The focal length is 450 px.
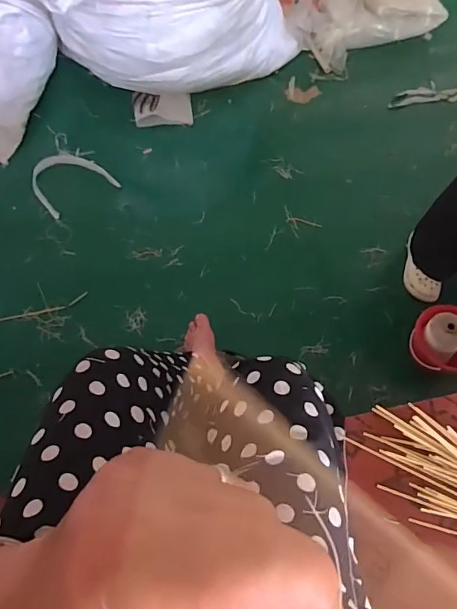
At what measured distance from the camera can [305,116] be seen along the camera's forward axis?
178.6cm

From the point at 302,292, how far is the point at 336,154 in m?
0.708

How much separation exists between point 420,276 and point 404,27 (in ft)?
3.588

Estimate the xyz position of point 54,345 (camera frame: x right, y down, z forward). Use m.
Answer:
(-0.521, 0.124, 1.347)

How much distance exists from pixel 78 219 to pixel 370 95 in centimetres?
125.6

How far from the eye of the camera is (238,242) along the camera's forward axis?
1513mm

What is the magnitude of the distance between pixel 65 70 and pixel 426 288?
1538 mm

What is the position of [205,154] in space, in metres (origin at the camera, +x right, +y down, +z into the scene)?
(-0.082, -0.541, 1.622)

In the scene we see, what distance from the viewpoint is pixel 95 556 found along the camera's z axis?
106mm

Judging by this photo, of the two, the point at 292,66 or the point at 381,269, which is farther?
the point at 292,66

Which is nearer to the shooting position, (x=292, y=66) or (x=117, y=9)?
(x=117, y=9)

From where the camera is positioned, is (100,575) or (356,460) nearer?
(100,575)

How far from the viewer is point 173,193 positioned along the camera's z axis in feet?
5.128

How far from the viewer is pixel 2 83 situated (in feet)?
5.091

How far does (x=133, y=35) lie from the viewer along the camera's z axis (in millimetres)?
1415

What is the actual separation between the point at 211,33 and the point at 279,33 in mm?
370

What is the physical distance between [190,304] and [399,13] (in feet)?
4.911

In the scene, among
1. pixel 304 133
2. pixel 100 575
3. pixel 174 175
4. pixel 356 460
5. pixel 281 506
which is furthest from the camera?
pixel 304 133

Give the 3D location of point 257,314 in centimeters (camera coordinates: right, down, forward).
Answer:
(9.2, 3.1, 140.1)

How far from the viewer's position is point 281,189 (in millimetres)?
1630

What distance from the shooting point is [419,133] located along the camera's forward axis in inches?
67.21

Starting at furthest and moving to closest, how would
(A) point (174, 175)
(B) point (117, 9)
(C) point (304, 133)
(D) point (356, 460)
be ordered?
(C) point (304, 133) > (A) point (174, 175) > (B) point (117, 9) > (D) point (356, 460)

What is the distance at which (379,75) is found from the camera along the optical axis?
185.4 cm
